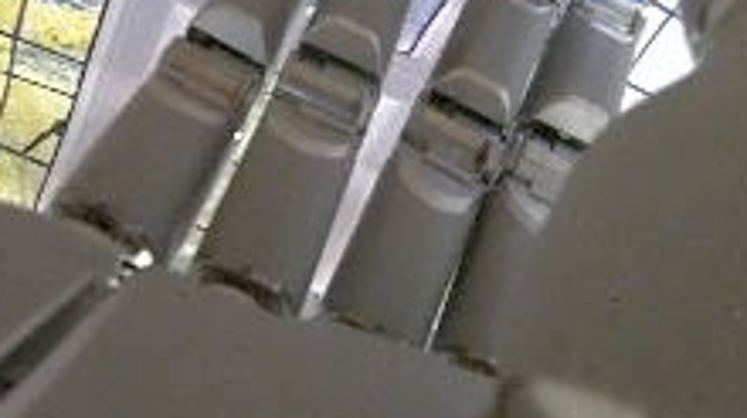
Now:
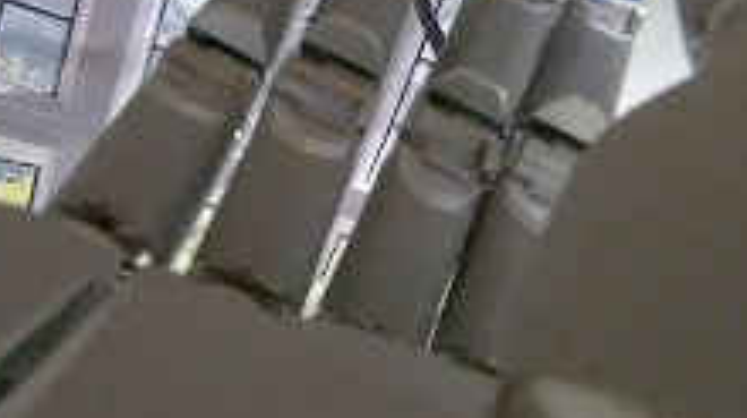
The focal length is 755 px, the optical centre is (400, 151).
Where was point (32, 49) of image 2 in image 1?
out of view
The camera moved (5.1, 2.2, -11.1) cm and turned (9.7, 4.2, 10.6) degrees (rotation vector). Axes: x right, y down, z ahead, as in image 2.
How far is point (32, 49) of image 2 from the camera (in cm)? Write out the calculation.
In image 1: out of view, so can't triangulate
Depth ≈ 64.0 cm
